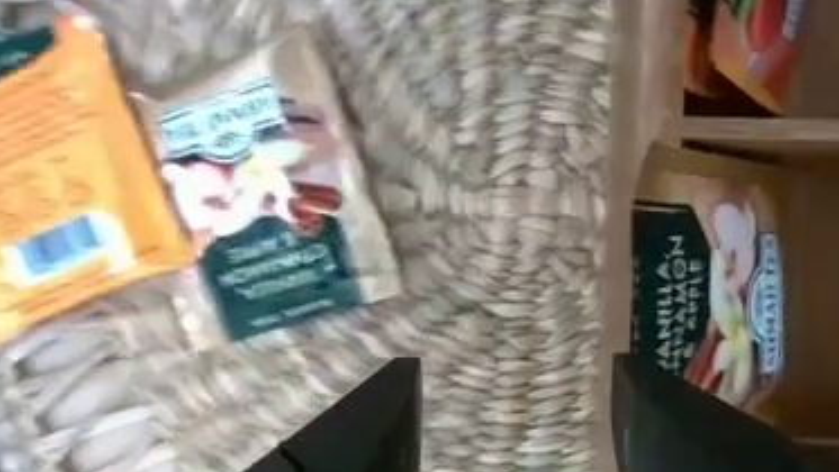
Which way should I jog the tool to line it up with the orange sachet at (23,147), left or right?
My answer: left.
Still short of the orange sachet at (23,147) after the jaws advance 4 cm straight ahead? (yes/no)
Yes.
